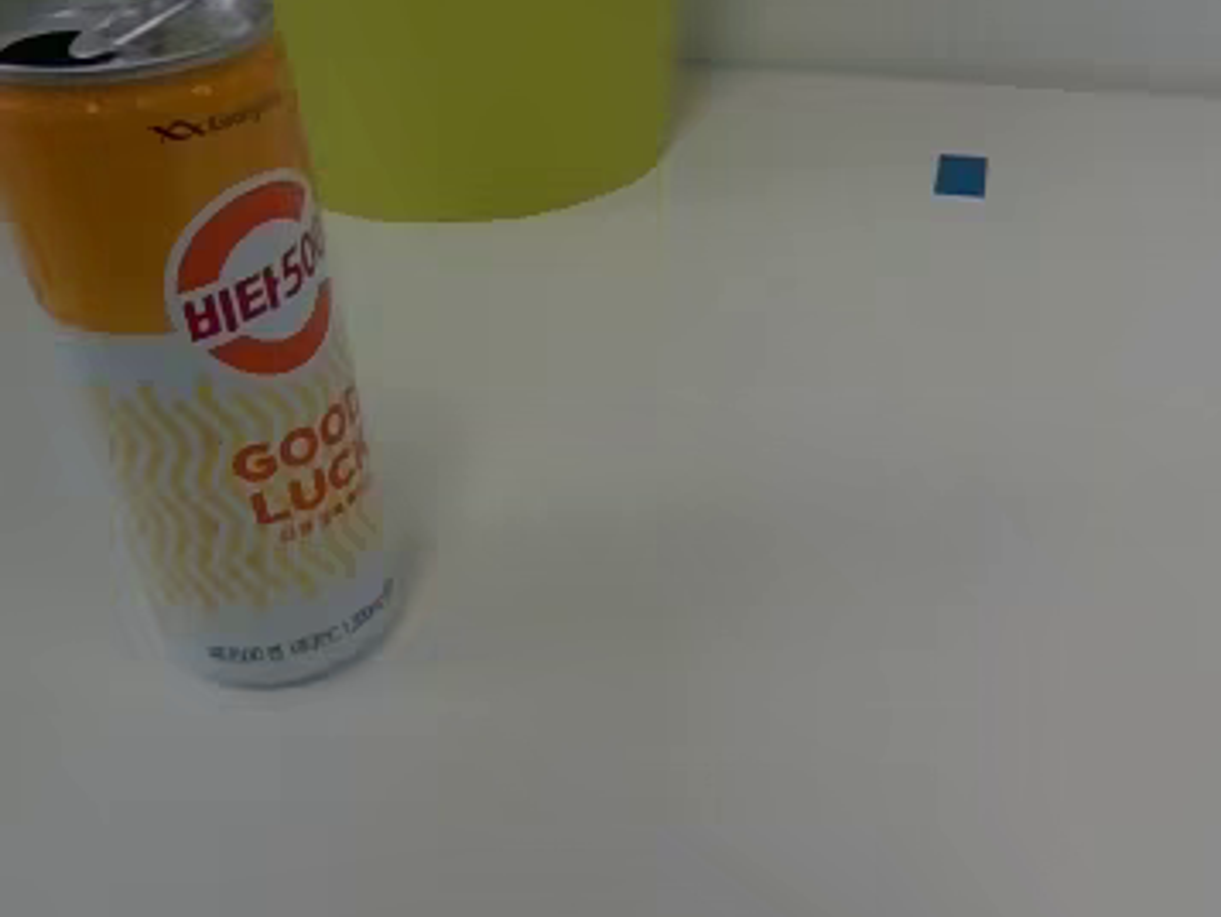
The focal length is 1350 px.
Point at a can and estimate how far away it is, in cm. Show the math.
Location: (227, 333)
Edge pixels: (70, 353), (334, 295)
Size in pixels = sqrt((334 - 70)**2 + (353 - 295)**2) = 270 px
True size ~ 4.6 cm
Depth = focal length * true size / size in pixels = 1350 * 4.6 / 270 = 23.0 cm
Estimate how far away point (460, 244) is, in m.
0.452
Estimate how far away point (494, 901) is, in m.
0.247
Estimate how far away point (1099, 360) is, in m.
0.404
